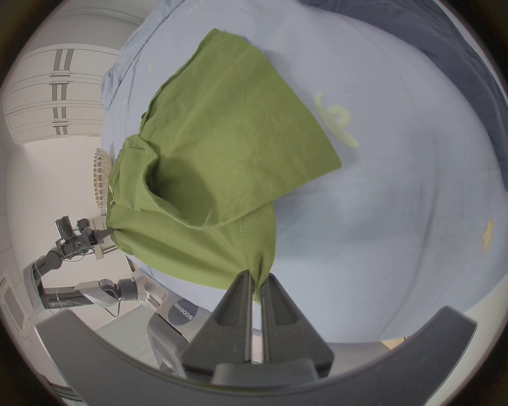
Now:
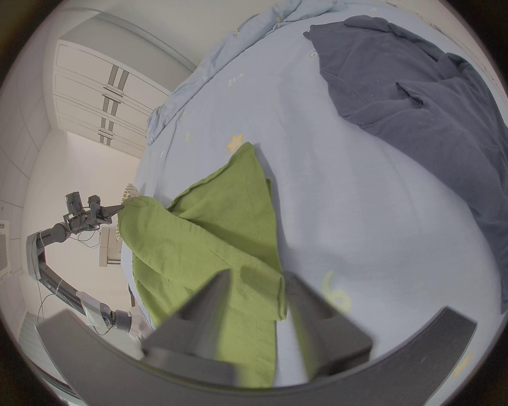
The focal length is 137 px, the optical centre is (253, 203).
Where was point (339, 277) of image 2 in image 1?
[329, 95]
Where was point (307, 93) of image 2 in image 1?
out of view
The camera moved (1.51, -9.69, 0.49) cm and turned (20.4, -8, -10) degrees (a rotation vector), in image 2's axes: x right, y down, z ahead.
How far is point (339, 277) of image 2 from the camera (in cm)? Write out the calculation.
Match in image 1: (329, 95)
Lens distortion: too large to triangulate
Depth by eye ~ 8.8 cm
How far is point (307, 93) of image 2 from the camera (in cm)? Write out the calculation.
Match in image 1: out of view, so can't triangulate
Depth by eye ~ 14.5 cm
